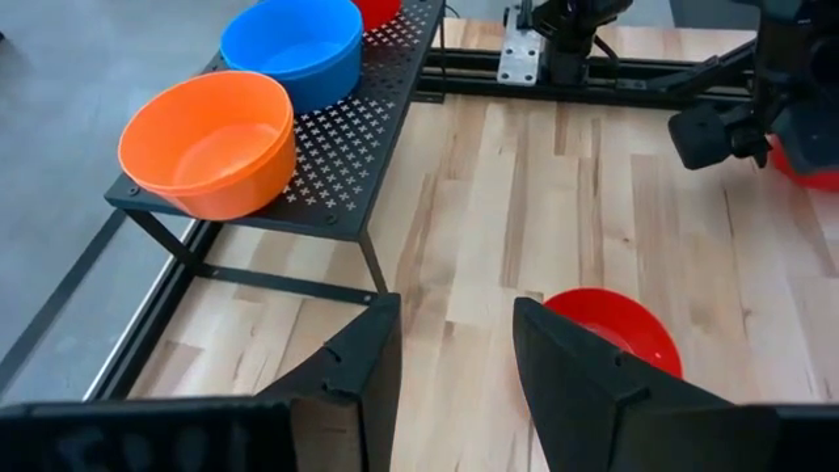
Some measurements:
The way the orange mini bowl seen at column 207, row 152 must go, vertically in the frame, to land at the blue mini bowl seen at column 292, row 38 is up.
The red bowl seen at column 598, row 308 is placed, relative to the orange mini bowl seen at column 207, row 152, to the right in this shot.
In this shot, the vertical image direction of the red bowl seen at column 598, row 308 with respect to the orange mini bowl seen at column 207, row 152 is down.
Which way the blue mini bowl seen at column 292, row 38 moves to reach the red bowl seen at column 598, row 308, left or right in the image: right.
